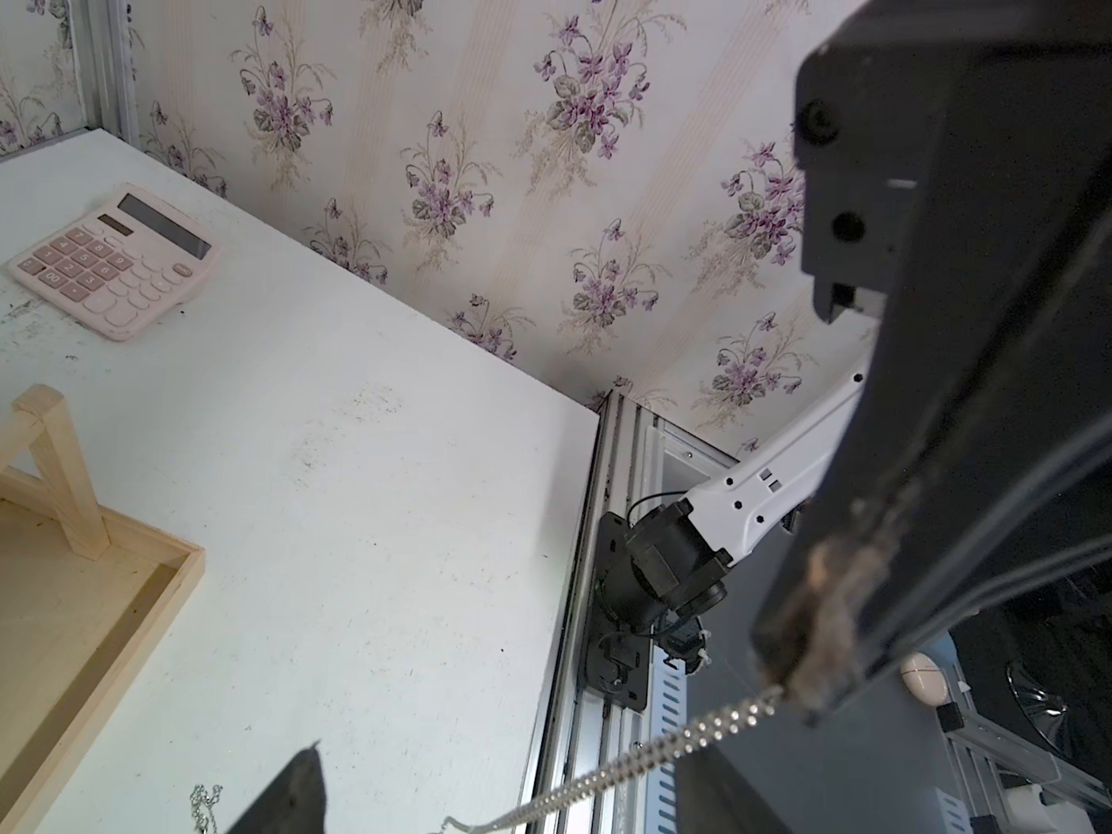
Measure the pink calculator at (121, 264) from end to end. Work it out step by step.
Physical size: about 14.9 cm
Opposite edges: (59, 306), (191, 218)
Size in the image = sqrt((191 - 59)^2 + (306 - 218)^2) = 159 px
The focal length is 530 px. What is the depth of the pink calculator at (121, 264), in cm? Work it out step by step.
Distance = focal length * physical size / size in the image = 530 * 14.9 / 159 = 49.7 cm
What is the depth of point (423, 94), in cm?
59.3
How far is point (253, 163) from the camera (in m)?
0.686
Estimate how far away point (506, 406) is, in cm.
66.0
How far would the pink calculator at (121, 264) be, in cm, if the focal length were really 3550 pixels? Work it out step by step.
Distance = focal length * physical size / size in the image = 3550 * 14.9 / 159 = 332.7 cm
